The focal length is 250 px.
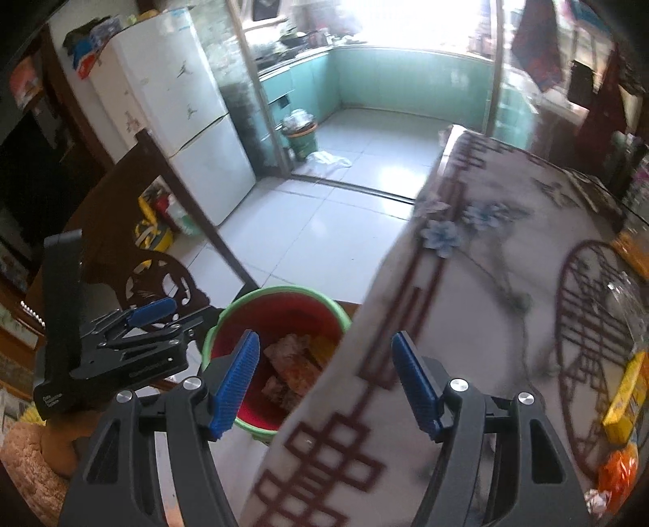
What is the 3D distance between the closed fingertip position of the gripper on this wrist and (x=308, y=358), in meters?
0.374

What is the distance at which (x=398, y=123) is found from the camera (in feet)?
6.408

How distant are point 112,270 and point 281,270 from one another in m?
0.947

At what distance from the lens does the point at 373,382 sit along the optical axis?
0.233 metres

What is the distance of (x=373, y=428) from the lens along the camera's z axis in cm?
20.7

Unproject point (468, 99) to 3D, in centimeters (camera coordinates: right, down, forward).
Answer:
(131.1, -158.3, 157.9)

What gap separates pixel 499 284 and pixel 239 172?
165.1 centimetres

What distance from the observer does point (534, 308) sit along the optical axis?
231 mm

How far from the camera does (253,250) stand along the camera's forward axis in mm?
1373

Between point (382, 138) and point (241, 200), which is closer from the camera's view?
point (241, 200)

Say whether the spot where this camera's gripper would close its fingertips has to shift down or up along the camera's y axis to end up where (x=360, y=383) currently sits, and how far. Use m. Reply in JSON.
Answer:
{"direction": "down", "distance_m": 0.076}

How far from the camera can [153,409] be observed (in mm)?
62

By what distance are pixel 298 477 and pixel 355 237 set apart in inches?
46.54

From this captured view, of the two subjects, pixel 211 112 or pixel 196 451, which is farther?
pixel 211 112

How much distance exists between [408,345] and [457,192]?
0.351 metres

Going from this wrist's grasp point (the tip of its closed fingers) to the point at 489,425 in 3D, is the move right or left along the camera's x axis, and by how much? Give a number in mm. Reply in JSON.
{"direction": "right", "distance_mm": 55}

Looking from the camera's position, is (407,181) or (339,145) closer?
(407,181)

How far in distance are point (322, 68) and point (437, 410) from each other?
8.530 ft

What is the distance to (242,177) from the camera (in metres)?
1.568

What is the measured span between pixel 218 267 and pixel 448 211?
129.7 cm

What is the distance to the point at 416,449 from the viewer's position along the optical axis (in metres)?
0.186

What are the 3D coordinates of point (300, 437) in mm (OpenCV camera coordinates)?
(-25, 169, 216)

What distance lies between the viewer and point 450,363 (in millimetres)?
227

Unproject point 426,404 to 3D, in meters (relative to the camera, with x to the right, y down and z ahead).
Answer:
(0.035, 0.046, 0.073)

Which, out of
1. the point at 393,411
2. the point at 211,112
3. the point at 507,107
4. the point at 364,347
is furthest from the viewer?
the point at 211,112

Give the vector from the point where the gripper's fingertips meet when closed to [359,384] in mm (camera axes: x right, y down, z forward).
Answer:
(34, 77, 105)

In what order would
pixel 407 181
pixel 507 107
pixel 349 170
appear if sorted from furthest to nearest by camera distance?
pixel 349 170 > pixel 407 181 > pixel 507 107
